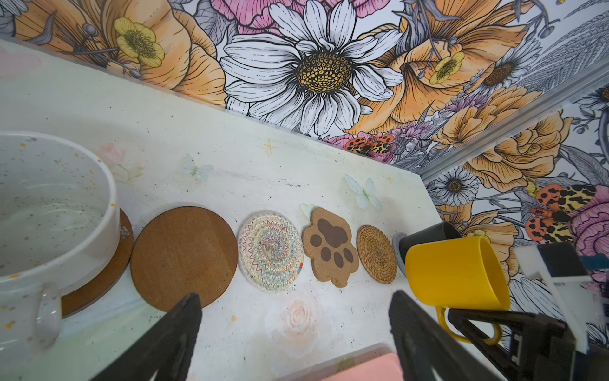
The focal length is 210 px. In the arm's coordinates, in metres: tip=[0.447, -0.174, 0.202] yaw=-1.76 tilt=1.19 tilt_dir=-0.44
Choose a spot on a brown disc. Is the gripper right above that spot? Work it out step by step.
Brown disc: pixel (185, 257)
Where the gripper would land: (200, 339)
Error right in the image ≈ -0.037 m
Error up in the image ≈ 0.069 m
Image right, in the arm's axes = (cos(yaw), sin(yaw)) = (cos(-1.76), sin(-1.76)) = (-0.188, -0.982)
Image up, in the arm's axes = (-sin(yaw), cos(yaw)) = (0.982, -0.188)
Move = error right · image right + error up · image up = -0.037 · (-0.188, -0.982) + 0.069 · (0.982, -0.188) = (0.075, 0.023) m
New position = tip + move = (0.447, -0.174) + (0.075, 0.023) = (0.522, -0.151) m
Length of the move = √(0.075² + 0.023²) = 0.078 m
Lined up (within 0.02 m)? 0.078 ≥ 0.02, so no
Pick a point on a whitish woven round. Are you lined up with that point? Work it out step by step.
Whitish woven round: pixel (271, 257)
Where the gripper would land: (200, 339)
Error right in the image ≈ 0.070 m
Error up in the image ≈ 0.089 m
Image right, in the arm's axes = (cos(yaw), sin(yaw)) = (cos(-1.76), sin(-1.76)) = (-0.188, -0.982)
Image up, in the arm's axes = (-sin(yaw), cos(yaw)) = (0.982, -0.188)
Move = error right · image right + error up · image up = 0.070 · (-0.188, -0.982) + 0.089 · (0.982, -0.188) = (0.074, -0.085) m
New position = tip + move = (0.447, -0.174) + (0.074, -0.085) = (0.521, -0.259) m
Length of the move = √(0.074² + (-0.085)²) = 0.113 m
Lined up (within 0.02 m)? 0.113 ≥ 0.02, so no
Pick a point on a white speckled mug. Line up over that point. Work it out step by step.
White speckled mug: pixel (60, 224)
Where the gripper would land: (200, 339)
Error right in the image ≈ -0.144 m
Error up in the image ≈ 0.075 m
Image right, in the arm's axes = (cos(yaw), sin(yaw)) = (cos(-1.76), sin(-1.76)) = (-0.188, -0.982)
Image up, in the arm's axes = (-sin(yaw), cos(yaw)) = (0.982, -0.188)
Move = error right · image right + error up · image up = -0.144 · (-0.188, -0.982) + 0.075 · (0.982, -0.188) = (0.101, 0.127) m
New position = tip + move = (0.447, -0.174) + (0.101, 0.127) = (0.548, -0.047) m
Length of the move = √(0.101² + 0.127²) = 0.162 m
Lined up before the move (within 0.02 m)? 0.162 ≥ 0.02, so no
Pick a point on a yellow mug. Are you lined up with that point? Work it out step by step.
Yellow mug: pixel (455, 277)
Where the gripper would land: (200, 339)
Error right in the image ≈ 0.240 m
Error up in the image ≈ 0.052 m
Image right, in the arm's axes = (cos(yaw), sin(yaw)) = (cos(-1.76), sin(-1.76)) = (-0.188, -0.982)
Image up, in the arm's axes = (-sin(yaw), cos(yaw)) = (0.982, -0.188)
Move = error right · image right + error up · image up = 0.240 · (-0.188, -0.982) + 0.052 · (0.982, -0.188) = (0.006, -0.245) m
New position = tip + move = (0.447, -0.174) + (0.006, -0.245) = (0.453, -0.419) m
Length of the move = √(0.006² + (-0.245)²) = 0.245 m
Lined up (within 0.02 m)? 0.245 ≥ 0.02, so no
